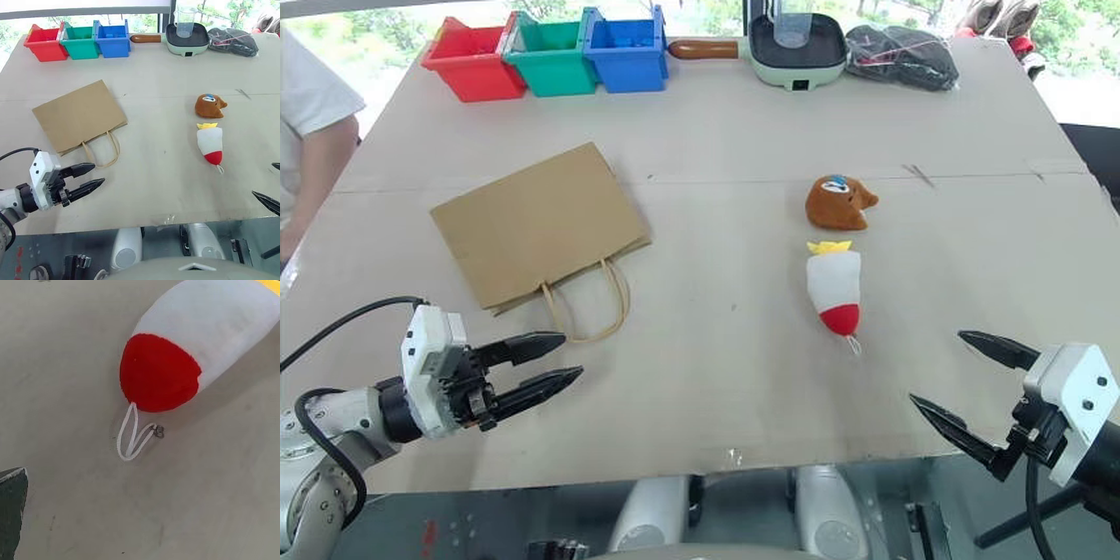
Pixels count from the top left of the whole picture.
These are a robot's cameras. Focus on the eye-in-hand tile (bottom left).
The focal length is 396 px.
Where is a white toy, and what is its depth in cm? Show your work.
Pixel: (204, 340)
Opposite edges: (147, 311), (214, 380)
Size in the image = sqrt((214 - 147)**2 + (380 - 311)**2) = 96 px
Real size ~ 5.6 cm
Distance = focal length * real size / size in the image = 396 * 5.6 / 96 = 23.1 cm
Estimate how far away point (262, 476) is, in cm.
20.5
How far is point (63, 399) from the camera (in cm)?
22.2
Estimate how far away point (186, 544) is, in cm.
18.3
